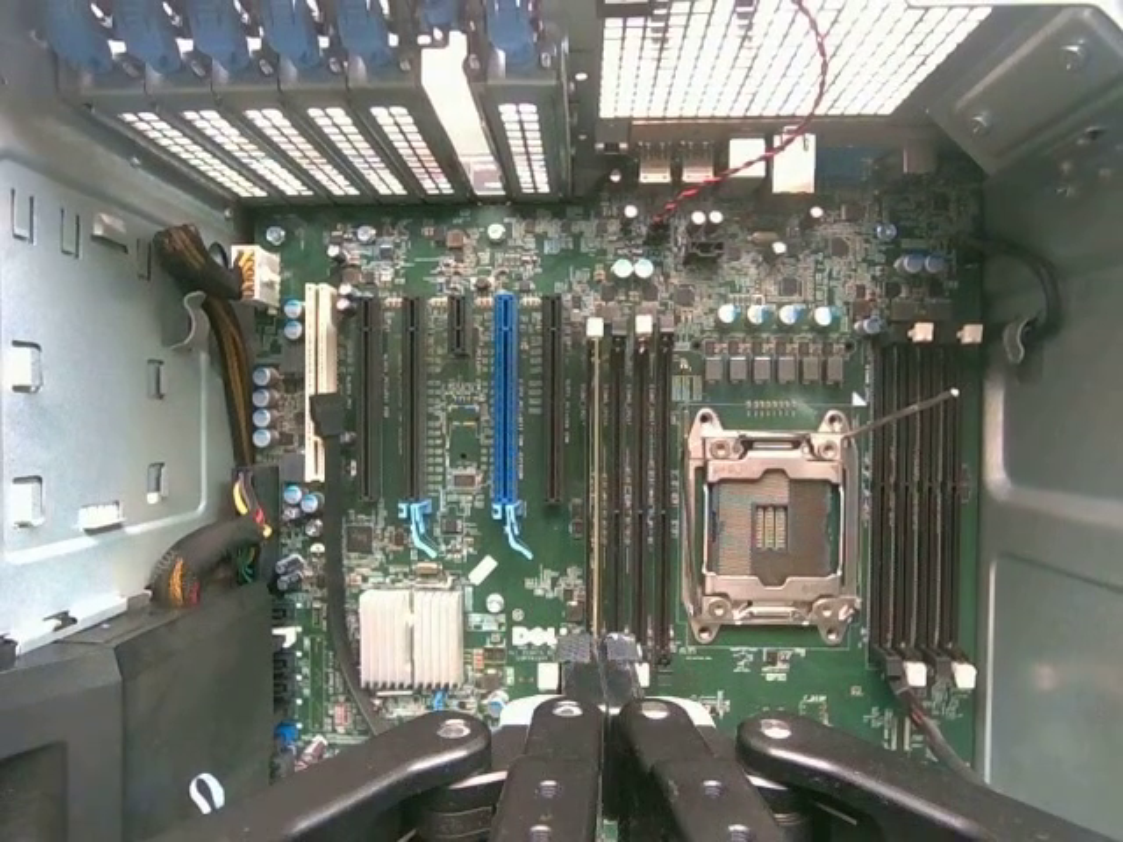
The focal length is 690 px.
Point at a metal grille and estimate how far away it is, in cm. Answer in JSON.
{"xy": [699, 57], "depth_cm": 22.1}
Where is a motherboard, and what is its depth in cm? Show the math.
Location: (615, 404)
Endpoints: (281, 465), (978, 461)
Size in pixels = √((978 − 281)² + (465 − 461)²) = 697 px
True size ≈ 30.8 cm
Depth = focal length × true size / size in pixels = 690 × 30.8 / 697 = 30.5 cm
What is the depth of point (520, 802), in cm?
8.0
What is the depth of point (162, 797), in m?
0.213
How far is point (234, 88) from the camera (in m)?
0.202
